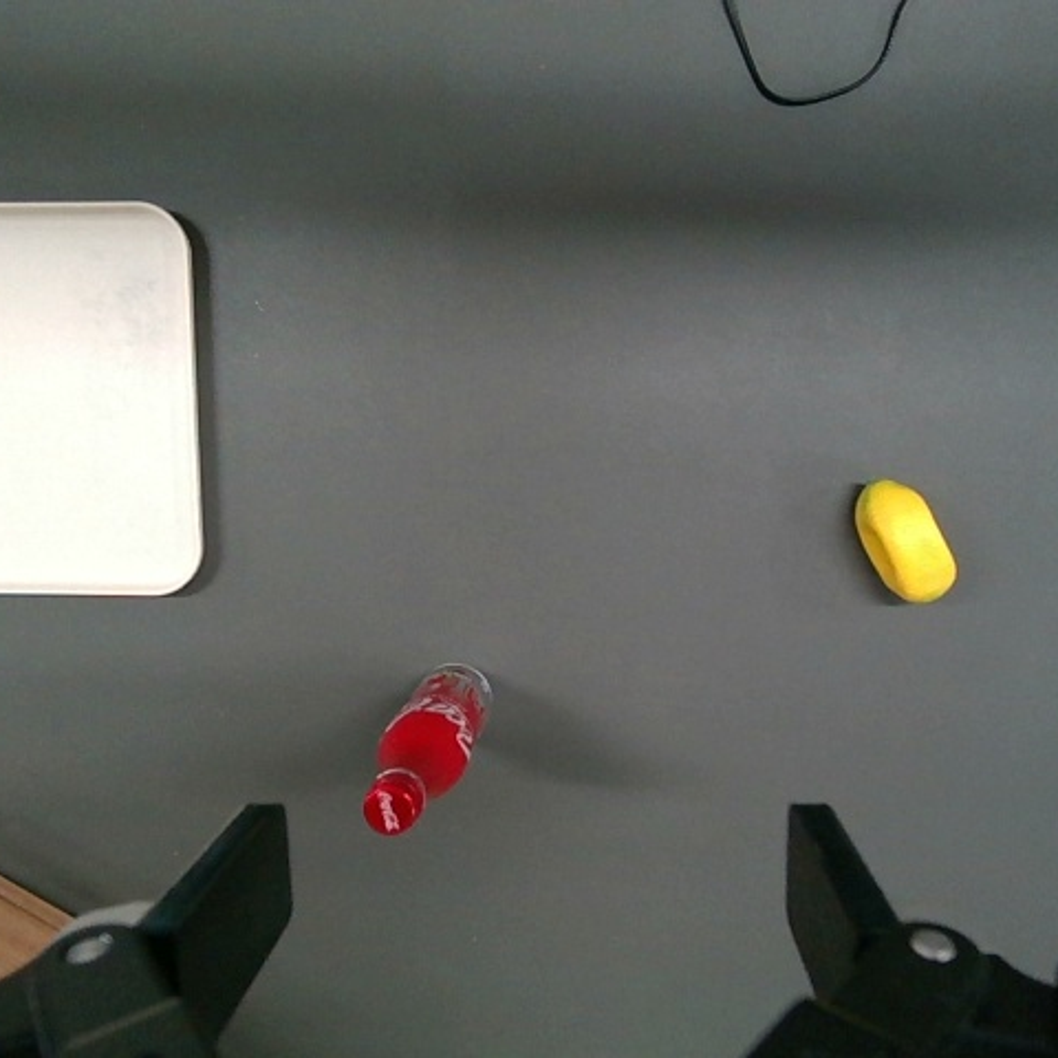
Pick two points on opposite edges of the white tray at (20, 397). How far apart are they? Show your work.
Real size ~ 27.3 cm
Edges: (35, 203), (35, 594)
Apparent size = 594 - 203 = 391 px
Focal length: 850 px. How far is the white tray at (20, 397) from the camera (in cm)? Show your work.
Depth = focal length * real size / apparent size = 850 * 27.3 / 391 = 59.3 cm
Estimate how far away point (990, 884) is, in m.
0.62
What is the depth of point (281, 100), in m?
0.57
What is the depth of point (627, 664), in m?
0.60
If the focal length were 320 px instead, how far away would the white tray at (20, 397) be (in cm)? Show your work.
Depth = focal length * real size / apparent size = 320 * 27.3 / 391 = 22.3 cm
